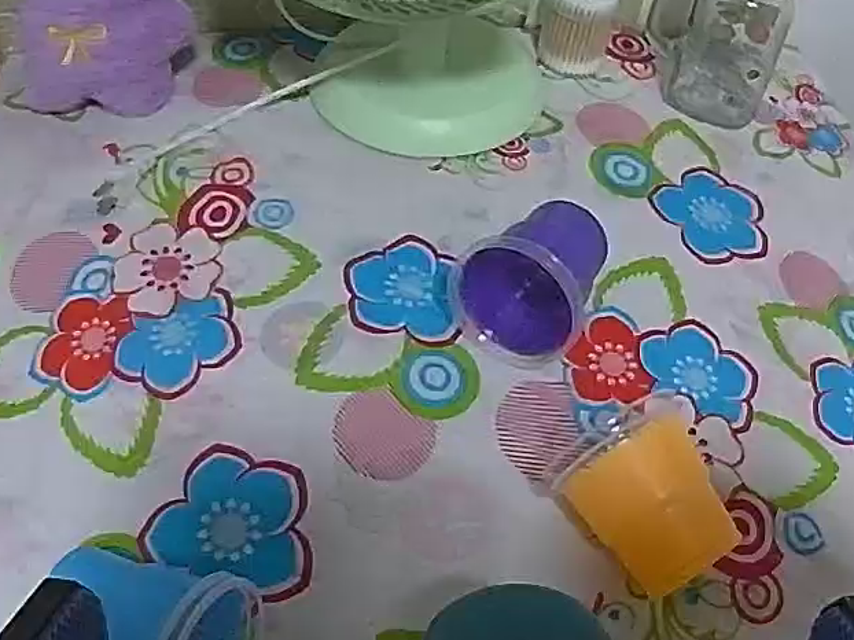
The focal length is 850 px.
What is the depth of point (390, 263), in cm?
51.3
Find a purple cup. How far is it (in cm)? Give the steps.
Position in the image: (515, 308)
Edges: (495, 346), (565, 201)
Size in the image = √((565 - 495)² + (346 - 201)²) = 161 px
Physical size ≈ 9.1 cm
Distance = focal length × physical size / size in the image = 850 × 9.1 / 161 = 48.0 cm
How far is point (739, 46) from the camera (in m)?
0.565
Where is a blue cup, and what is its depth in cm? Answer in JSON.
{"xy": [180, 631], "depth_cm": 29.5}
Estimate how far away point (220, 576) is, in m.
0.326
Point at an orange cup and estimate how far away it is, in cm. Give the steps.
Position in the image: (645, 493)
Edges: (600, 543), (704, 467)
Size in the image = √((704 - 600)² + (543 - 467)²) = 129 px
Physical size ≈ 6.0 cm
Distance = focal length × physical size / size in the image = 850 × 6.0 / 129 = 39.5 cm
